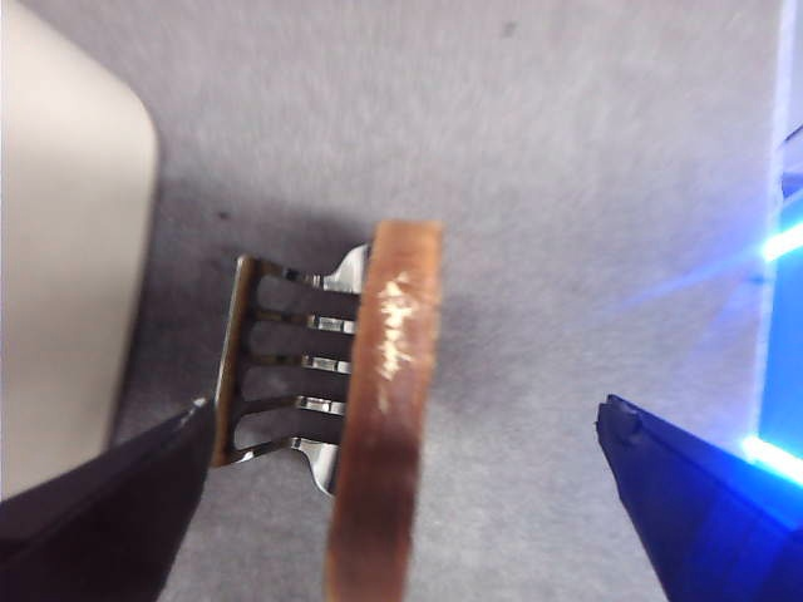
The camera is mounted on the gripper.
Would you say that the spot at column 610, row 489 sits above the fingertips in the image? no
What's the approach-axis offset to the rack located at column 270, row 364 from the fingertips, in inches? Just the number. 5.3
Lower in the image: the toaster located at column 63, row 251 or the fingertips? the fingertips
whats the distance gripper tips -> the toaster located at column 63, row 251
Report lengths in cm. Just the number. 15.8
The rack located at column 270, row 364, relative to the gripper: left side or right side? left
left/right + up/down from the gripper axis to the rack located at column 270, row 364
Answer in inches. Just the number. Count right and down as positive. -2.7, 2.1
